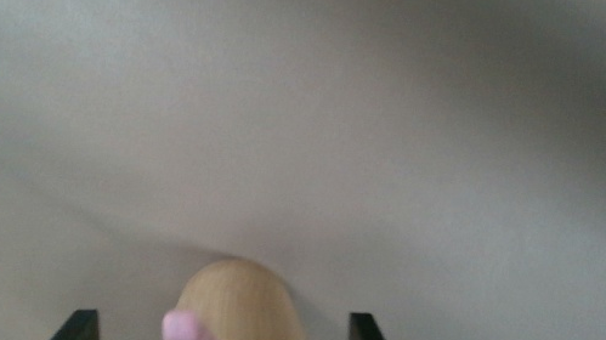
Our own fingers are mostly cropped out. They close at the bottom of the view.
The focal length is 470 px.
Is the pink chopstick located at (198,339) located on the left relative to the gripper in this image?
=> yes
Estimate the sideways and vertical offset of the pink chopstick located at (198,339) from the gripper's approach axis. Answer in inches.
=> Left by 0.6 inches and down by 0.8 inches.
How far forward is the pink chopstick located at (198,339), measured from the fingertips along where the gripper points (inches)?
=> Approx. 1.2 inches.
